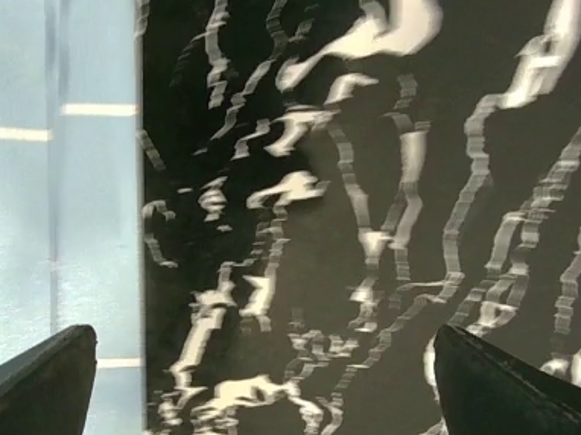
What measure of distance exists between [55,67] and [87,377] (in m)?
0.083

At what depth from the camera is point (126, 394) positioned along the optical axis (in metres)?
0.202

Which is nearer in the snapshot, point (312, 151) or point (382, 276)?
point (312, 151)

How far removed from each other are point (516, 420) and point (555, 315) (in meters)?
0.149

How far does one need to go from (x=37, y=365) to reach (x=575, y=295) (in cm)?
20.1

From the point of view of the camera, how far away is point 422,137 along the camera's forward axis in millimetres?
194

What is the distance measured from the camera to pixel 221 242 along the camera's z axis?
191mm

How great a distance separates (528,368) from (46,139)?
0.446 ft

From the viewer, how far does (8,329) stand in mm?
182

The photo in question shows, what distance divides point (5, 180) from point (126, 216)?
36 mm

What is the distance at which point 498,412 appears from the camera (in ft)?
0.355

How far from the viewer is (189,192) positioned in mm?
182

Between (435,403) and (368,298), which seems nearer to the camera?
(368,298)

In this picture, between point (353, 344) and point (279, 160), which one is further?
point (353, 344)

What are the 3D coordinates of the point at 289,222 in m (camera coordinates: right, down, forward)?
(0.000, 0.002, 0.194)

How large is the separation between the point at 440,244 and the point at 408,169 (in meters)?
0.031

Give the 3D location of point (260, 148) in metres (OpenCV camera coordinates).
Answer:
(-0.009, -0.021, 0.183)

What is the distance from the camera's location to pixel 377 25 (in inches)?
7.02

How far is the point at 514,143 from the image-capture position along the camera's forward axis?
20.3cm

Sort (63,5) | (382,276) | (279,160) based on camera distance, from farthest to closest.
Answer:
(382,276), (279,160), (63,5)

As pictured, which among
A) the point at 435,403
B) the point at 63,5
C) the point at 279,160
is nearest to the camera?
the point at 63,5

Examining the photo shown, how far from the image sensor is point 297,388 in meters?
0.218

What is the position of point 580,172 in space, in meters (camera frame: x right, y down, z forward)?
(0.101, -0.015, 0.213)
